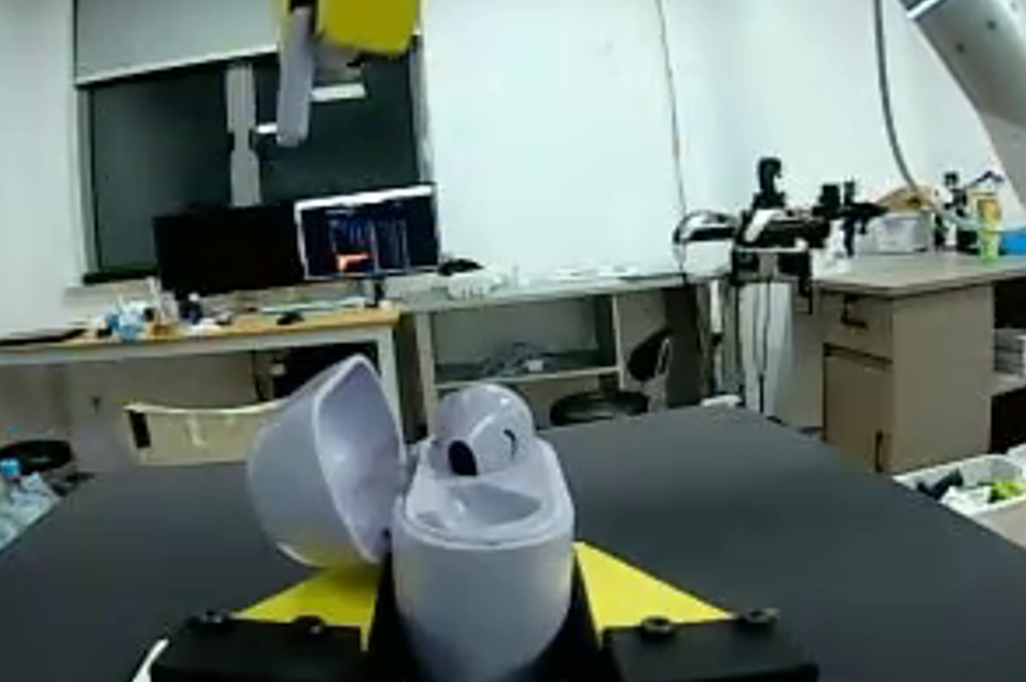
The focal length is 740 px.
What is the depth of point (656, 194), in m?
2.910
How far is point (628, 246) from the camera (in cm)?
290.2
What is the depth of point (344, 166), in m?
3.029
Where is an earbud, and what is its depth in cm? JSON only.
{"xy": [481, 435], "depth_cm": 10.7}
